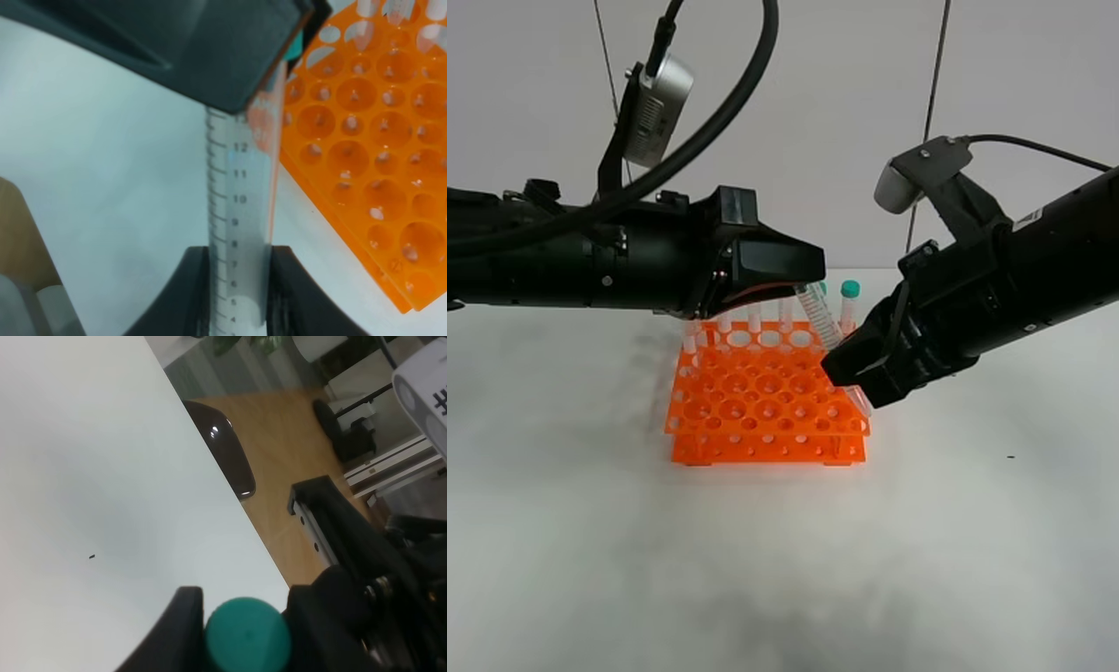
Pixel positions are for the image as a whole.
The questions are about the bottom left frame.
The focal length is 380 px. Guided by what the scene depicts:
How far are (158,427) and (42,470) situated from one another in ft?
0.488

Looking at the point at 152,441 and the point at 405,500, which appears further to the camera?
the point at 405,500

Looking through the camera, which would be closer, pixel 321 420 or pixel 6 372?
pixel 6 372

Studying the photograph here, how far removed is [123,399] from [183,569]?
18.4cm

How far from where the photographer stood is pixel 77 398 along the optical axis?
346 mm

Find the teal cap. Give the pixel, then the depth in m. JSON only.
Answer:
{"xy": [246, 641], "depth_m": 0.087}

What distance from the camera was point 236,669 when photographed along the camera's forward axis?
8.2cm

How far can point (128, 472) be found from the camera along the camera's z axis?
13.82 inches

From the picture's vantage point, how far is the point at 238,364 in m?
1.712

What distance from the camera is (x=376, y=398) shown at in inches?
94.31

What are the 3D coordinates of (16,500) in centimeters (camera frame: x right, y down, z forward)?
(-14.2, -0.3, 26.5)

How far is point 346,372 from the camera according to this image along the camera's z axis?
254.2 centimetres

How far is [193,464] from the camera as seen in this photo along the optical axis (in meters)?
0.426

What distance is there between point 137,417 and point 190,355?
3.845 ft

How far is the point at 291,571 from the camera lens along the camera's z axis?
1.280 meters

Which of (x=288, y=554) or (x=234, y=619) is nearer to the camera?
(x=234, y=619)

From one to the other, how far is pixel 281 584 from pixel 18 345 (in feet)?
1.199

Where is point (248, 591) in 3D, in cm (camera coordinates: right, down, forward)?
(2.7, 9.3, 41.1)
